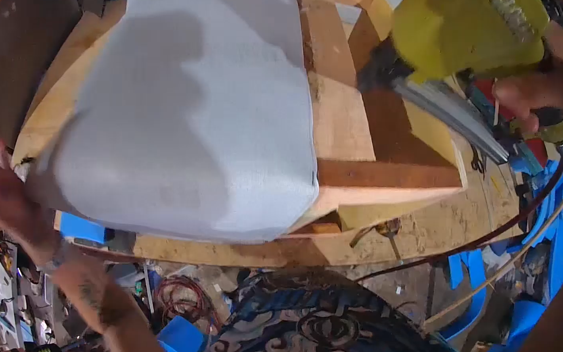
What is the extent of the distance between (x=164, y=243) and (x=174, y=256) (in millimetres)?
41

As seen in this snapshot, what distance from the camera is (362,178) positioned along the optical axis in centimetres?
18.2

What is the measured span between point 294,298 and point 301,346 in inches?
4.64

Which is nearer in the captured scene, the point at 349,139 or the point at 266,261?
the point at 349,139

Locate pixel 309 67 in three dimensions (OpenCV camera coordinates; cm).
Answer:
(2.7, -10.3, 21.3)

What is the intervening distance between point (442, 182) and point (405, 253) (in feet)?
1.58

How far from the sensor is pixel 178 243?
52.8 cm

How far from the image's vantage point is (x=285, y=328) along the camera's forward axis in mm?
233

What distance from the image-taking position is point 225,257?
53.6 centimetres

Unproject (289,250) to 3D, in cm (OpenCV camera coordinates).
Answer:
(1.9, 17.7, 56.1)

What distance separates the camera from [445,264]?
139.1 cm

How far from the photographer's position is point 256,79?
180mm

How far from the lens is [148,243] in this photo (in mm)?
520

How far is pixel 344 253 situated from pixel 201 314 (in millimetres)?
1076

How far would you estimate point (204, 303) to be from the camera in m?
1.21

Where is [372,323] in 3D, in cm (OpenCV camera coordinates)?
(10.5, 16.9, 22.9)

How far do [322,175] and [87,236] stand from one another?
0.64 m

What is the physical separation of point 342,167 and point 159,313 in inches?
59.16

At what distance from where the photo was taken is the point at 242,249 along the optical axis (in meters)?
0.55
